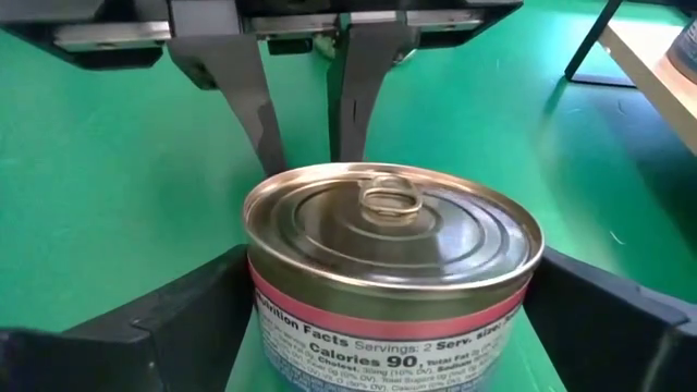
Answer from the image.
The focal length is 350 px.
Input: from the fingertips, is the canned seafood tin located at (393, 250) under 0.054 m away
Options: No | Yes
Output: Yes
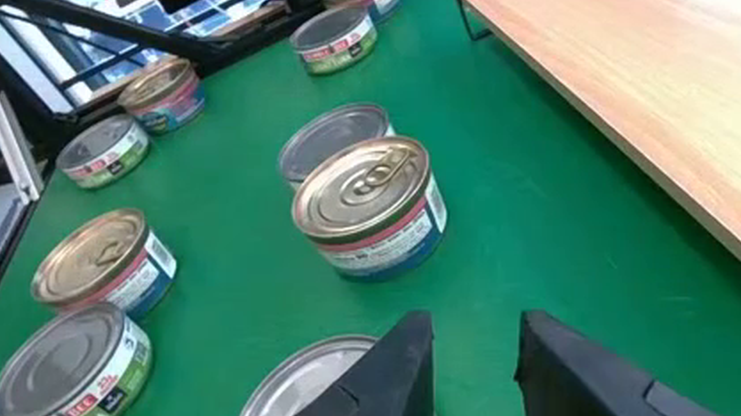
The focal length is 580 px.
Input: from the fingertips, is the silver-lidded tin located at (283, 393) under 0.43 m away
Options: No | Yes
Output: Yes
